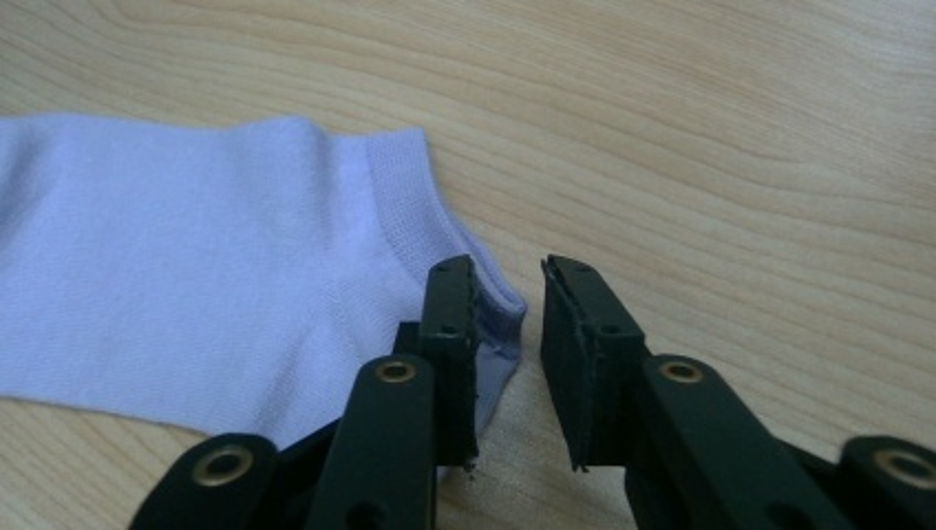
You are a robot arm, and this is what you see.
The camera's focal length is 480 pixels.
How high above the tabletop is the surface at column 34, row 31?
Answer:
about 0.0 centimeters
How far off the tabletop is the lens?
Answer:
about 10.9 centimeters
